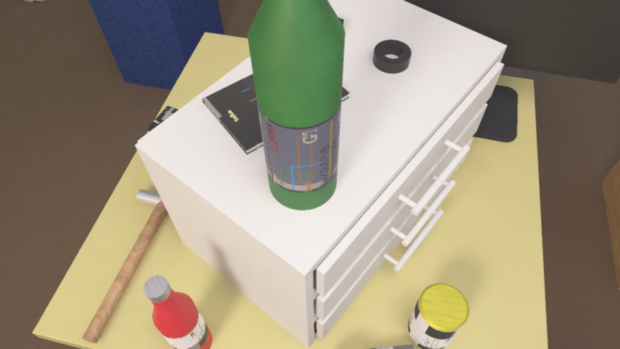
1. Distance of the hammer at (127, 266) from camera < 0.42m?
No
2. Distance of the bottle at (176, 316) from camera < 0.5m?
No
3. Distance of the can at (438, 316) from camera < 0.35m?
No
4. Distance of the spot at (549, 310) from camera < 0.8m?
No
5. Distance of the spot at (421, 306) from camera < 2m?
Yes
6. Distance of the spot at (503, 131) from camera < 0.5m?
No
